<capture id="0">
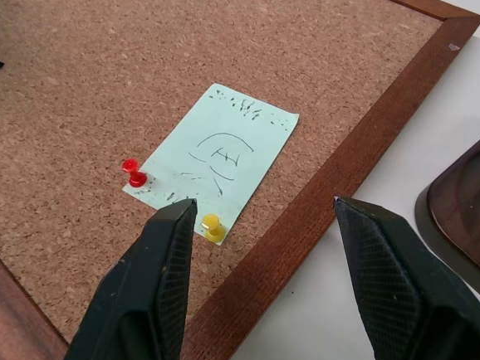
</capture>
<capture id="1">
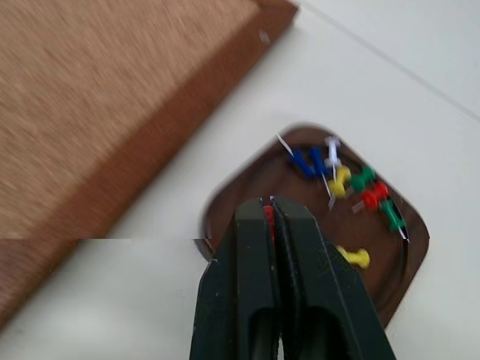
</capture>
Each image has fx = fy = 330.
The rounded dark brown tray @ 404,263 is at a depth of 15.2 centimeters.
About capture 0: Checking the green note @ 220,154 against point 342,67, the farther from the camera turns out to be point 342,67.
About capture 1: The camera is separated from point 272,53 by 18.7 centimeters.
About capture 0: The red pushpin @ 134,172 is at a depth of 14.0 centimeters.
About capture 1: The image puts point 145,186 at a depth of 13.1 centimeters.
